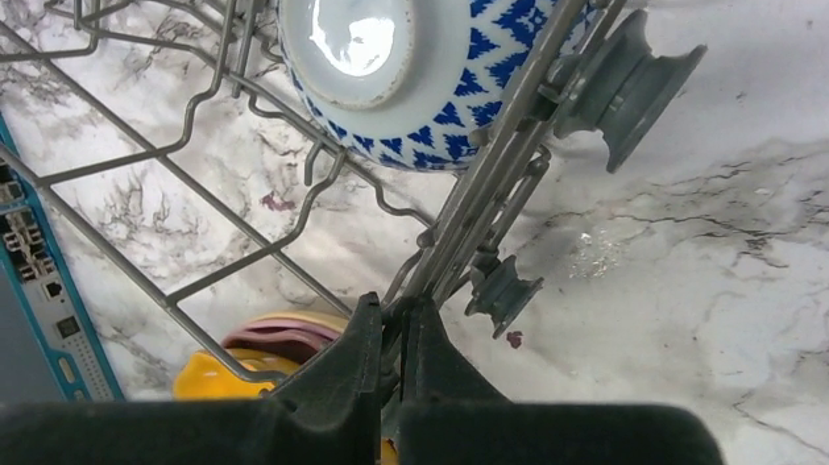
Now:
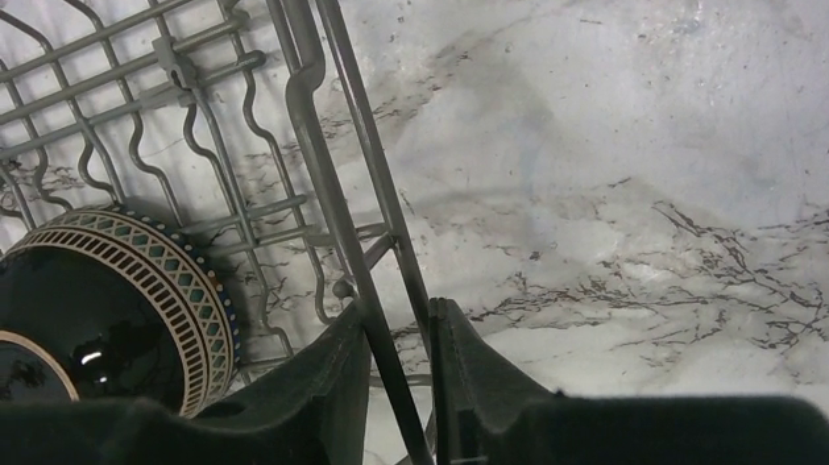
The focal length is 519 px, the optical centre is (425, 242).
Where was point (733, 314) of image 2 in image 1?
out of view
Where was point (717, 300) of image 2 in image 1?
out of view
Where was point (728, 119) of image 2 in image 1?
out of view
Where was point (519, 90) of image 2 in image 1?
out of view
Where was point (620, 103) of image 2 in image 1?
out of view
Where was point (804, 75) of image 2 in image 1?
out of view
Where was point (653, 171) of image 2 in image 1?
out of view
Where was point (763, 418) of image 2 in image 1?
on the gripper
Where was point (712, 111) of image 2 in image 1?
out of view
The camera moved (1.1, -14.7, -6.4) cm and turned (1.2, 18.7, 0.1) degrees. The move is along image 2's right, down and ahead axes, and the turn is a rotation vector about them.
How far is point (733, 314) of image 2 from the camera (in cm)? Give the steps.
Match in image 1: out of view, so can't triangulate
Depth by eye ≈ 19.8 cm
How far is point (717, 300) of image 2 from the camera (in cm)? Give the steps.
Match in image 1: out of view, so can't triangulate
Depth by eye ≈ 19.8 cm
